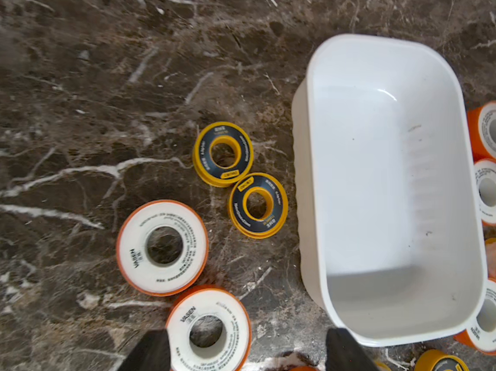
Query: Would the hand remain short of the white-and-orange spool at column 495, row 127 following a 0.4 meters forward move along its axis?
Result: No
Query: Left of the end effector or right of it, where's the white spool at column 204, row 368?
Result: Left
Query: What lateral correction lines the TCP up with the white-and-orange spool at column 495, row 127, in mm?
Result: Right by 301 millimeters
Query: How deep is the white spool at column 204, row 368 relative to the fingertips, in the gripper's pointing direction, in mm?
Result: Roughly 80 millimeters
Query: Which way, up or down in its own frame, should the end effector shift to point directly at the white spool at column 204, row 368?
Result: Down
